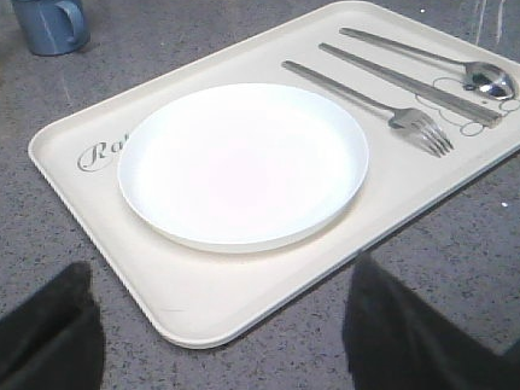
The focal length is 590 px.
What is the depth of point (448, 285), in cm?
35.5
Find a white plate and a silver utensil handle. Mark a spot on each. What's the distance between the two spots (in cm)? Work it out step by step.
White plate: pixel (237, 167), depth: about 45.0 cm
Silver utensil handle: pixel (449, 100), depth: about 49.0 cm
Gap in the image plane: about 18.4 cm
Depth gap = 49.0 - 45.0 = 4.0 cm
Total distance = sqrt(gap in the image plane^2 + depth gap^2) = sqrt(18.4^2 + 4.0^2) = 18.8 cm
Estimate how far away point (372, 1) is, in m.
0.649
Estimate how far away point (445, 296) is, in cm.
34.9
